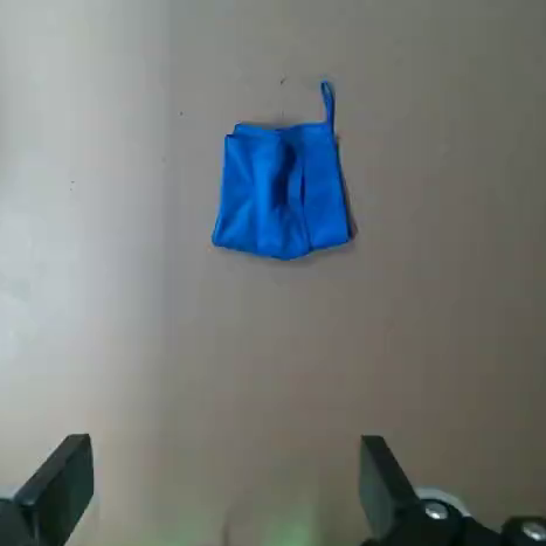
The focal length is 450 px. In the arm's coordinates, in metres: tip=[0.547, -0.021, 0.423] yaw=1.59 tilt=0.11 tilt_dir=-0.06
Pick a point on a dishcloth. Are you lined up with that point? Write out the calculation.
Dishcloth: pixel (282, 191)
Going straight down, the gripper lands at: (250, 253)
Error right in the image ≈ 0.037 m
Error up in the image ≈ 0.073 m
Image right, in the arm's axes = (cos(yaw), sin(yaw)) = (cos(1.59), sin(1.59)) = (-0.019, 1.000)
Image up, in the arm's axes = (-sin(yaw), cos(yaw)) = (-1.000, -0.019)
Move = error right × image right + error up × image up = 0.037 × (-0.019, 1.000) + 0.073 × (-1.000, -0.019) = (-0.074, 0.036) m
Target = tip + move = (0.547, -0.021) + (-0.074, 0.036) = (0.473, 0.015) m
Distance to move = √((-0.074)² + 0.036²) = 0.082 m
Lined up (within 0.02 m)? 0.082 ≥ 0.02, so no
